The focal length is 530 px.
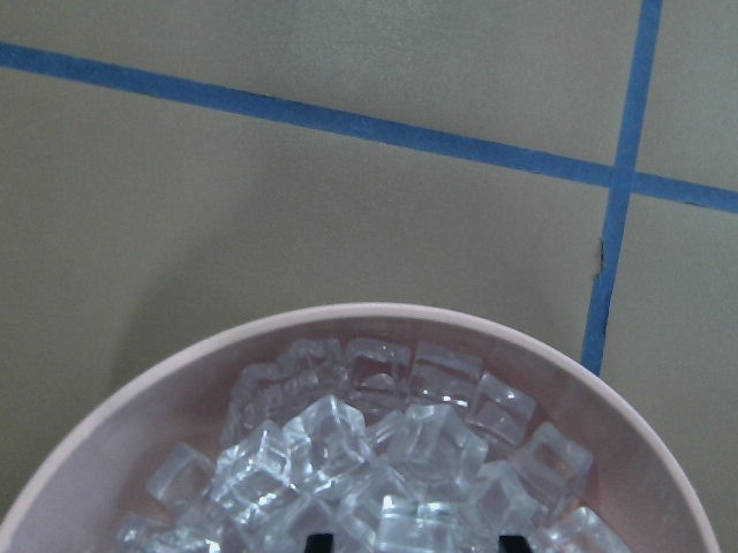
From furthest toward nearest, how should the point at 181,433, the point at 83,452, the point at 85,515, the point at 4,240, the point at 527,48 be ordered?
the point at 527,48, the point at 4,240, the point at 181,433, the point at 85,515, the point at 83,452

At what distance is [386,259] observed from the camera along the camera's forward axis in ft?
0.77

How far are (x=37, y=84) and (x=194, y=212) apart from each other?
83 millimetres

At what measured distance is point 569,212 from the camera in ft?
0.79

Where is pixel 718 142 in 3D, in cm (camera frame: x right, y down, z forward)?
(16.3, -6.2, 24.8)

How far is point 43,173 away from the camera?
0.722ft

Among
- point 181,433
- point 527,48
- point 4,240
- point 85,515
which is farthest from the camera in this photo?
point 527,48

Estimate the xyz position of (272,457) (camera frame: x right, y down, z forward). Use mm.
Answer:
(-32, 59, 173)

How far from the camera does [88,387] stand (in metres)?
0.22

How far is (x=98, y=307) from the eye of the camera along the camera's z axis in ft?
0.73

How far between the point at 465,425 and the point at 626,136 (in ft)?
0.51

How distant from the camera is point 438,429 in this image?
0.18m

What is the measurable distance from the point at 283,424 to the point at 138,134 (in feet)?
0.45

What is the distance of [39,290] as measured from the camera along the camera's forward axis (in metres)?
0.22

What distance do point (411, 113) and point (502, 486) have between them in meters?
0.15

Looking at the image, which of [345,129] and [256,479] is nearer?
[256,479]

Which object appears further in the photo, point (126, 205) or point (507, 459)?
point (126, 205)

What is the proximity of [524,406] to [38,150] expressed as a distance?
0.710 feet

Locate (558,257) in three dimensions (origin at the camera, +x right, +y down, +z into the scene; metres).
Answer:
(0.085, -0.008, 0.241)

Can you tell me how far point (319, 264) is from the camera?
0.756ft

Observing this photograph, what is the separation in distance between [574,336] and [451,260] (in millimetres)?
67

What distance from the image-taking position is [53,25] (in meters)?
0.22
